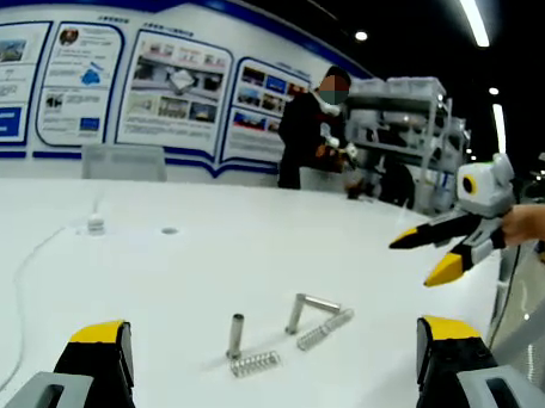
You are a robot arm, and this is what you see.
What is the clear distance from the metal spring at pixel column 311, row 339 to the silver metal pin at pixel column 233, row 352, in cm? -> 7.2 cm
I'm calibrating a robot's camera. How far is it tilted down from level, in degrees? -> 12°
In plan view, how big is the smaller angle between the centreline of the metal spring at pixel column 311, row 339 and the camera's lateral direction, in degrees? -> 43°
